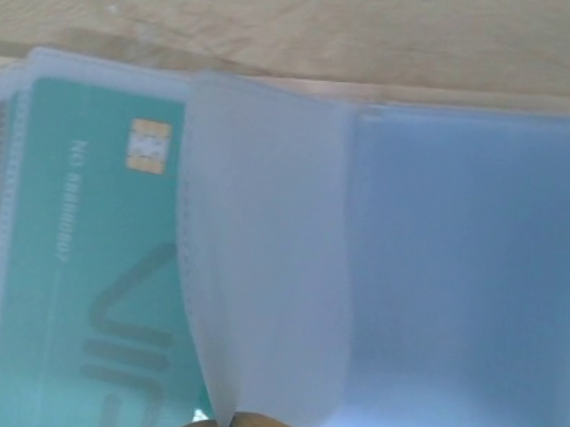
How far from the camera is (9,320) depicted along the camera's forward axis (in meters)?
0.130

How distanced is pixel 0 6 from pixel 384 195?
0.100 meters

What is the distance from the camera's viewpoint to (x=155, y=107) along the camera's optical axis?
12.7cm

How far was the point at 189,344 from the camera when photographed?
12.6 centimetres

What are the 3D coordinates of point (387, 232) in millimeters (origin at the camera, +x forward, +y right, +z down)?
(128, 22, 4)

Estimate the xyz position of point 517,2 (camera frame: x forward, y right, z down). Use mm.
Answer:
(128, 49, -45)

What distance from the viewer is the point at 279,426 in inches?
3.37

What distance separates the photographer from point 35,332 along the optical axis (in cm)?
12.8

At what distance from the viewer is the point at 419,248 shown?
0.128 meters

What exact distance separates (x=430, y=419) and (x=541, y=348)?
0.095ft

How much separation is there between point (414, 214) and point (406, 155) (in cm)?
1.3

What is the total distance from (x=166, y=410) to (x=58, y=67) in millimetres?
84

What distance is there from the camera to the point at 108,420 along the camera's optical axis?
128mm

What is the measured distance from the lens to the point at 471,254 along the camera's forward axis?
0.422 feet

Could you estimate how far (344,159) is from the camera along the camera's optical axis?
0.416ft

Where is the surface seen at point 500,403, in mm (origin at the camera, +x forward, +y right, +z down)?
(131, 48, 43)

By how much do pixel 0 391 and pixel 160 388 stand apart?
0.136 feet
